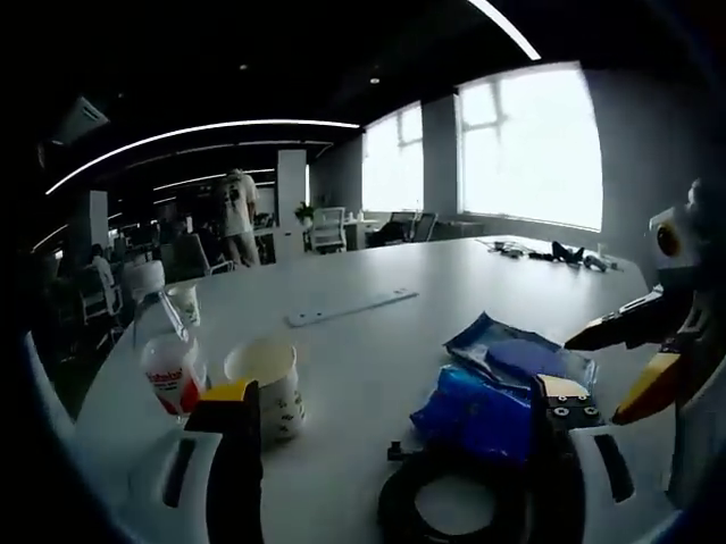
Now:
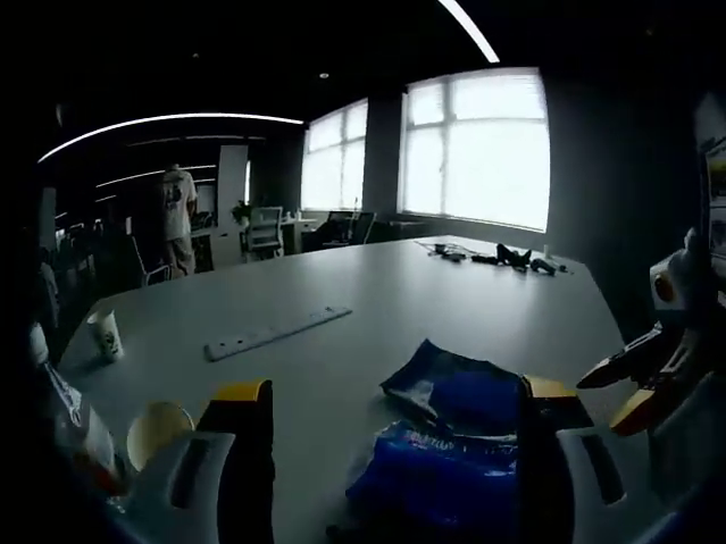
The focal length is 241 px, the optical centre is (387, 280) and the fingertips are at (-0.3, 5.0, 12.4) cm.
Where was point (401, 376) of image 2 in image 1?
[461, 339]
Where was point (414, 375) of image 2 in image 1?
[471, 339]
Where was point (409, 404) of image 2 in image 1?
[467, 360]
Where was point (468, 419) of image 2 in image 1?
[515, 374]
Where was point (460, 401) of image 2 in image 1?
[509, 360]
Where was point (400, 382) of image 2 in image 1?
[460, 343]
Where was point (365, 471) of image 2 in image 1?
[428, 400]
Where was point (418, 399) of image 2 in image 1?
[475, 356]
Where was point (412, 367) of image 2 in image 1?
[470, 333]
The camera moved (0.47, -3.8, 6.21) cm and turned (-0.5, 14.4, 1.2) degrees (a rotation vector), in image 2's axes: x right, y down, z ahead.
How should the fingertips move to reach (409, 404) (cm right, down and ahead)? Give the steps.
In image 1: (467, 360)
Lens distortion: too large to triangulate
Estimated depth: about 24.0 cm
Right of the camera: about 2.4 cm
Down from the camera: about 13.7 cm
Offset = (right, down, depth) - fingertips = (2.4, 13.7, 24.0) - (-0.3, 5.0, 12.4) = (2.7, 8.7, 11.6) cm
Between the fingers? no
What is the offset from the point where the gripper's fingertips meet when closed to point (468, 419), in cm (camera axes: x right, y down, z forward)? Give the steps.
In image 1: (515, 374)
Lens distortion: too large to triangulate
Estimated depth: about 21.3 cm
Right of the camera: about 8.5 cm
Down from the camera: about 14.6 cm
Offset = (right, down, depth) - fingertips = (8.5, 14.6, 21.3) - (-0.3, 5.0, 12.4) = (8.8, 9.6, 8.9) cm
Between the fingers? no
